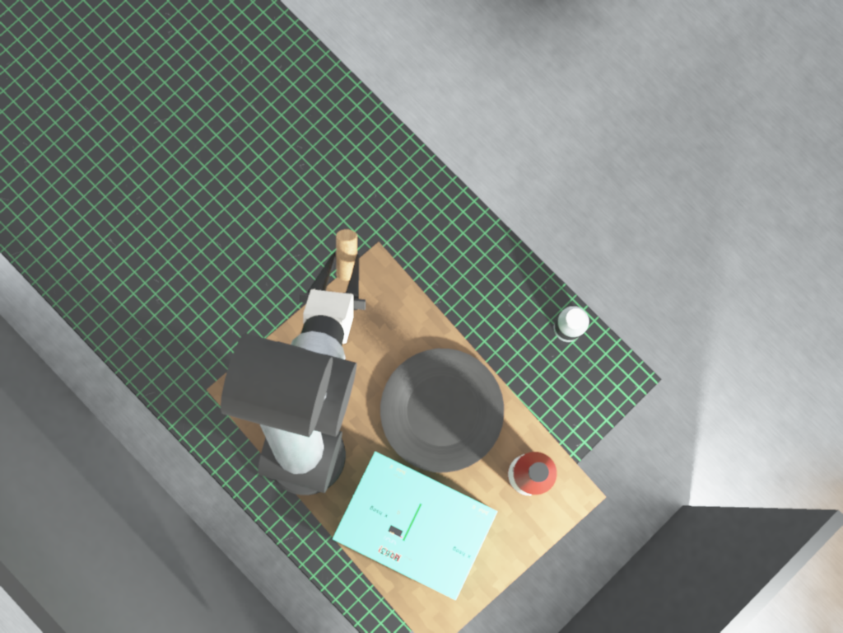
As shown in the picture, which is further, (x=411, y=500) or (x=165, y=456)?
(x=165, y=456)

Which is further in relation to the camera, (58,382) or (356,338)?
(58,382)

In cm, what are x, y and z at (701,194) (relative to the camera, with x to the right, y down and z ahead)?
(69.0, -30.1, 303.0)

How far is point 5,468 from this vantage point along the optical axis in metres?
1.86

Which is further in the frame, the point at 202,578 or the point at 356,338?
the point at 202,578

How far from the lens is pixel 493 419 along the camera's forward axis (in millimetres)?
2025

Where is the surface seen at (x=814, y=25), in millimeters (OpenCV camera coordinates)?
(989, -730, 3094)

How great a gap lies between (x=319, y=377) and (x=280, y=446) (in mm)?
274

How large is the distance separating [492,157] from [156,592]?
145.5 centimetres

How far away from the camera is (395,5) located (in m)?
3.10

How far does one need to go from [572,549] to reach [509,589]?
0.17 meters

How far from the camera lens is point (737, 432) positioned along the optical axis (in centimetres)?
294.5

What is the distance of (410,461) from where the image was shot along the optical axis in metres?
2.01

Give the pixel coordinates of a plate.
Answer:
(442, 410)

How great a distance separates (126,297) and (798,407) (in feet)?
5.51

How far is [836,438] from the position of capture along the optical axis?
9.658ft

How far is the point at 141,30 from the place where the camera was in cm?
213.6

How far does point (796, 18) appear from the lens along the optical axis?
3.10 meters
